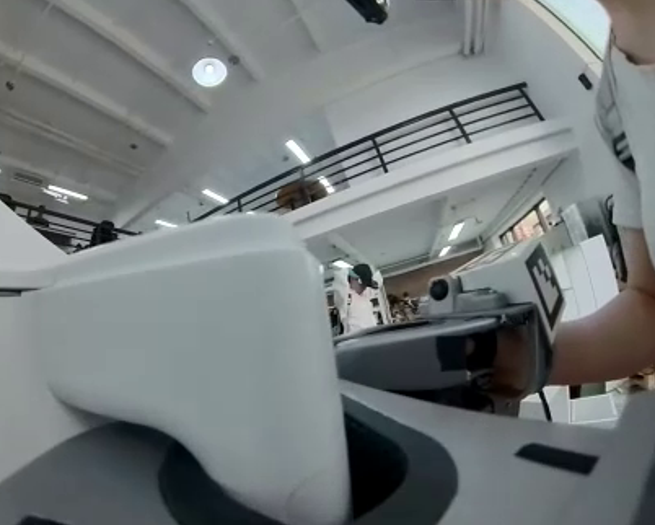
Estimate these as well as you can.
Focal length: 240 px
the depth at the point at [199, 108] (meters)? Round it. Reply in plain English.
4.5 m, roughly.

Work out how far the point at [124, 225] is from the camera's viewpoint. (Unit: meters) Round it. Reply in plain English.
Maybe 5.9 m.

Order the point at [357, 97] and the point at [484, 142] by distance to the camera: which is closest? Reply in plain English.
The point at [484, 142] is in front.

Estimate the distance from the camera to the point at [514, 158]. (Unit: meters) Round it. Reply in plain English.
Roughly 2.7 m.

Quick one: the point at [518, 227] or the point at [214, 93], which is farther out from the camera? Reply in plain English.
The point at [518, 227] is the more distant one.

Now find how far the point at [484, 142] is from the point at [199, 108]. (Unit: meters) Round it. Reply in plain English.
approx 5.5 m

Estimate how far the point at [518, 227] lies from the point at [124, 225] in the physical scene. (Unit: meters) Round it. Reply in plain English.
Close to 10.8 m.

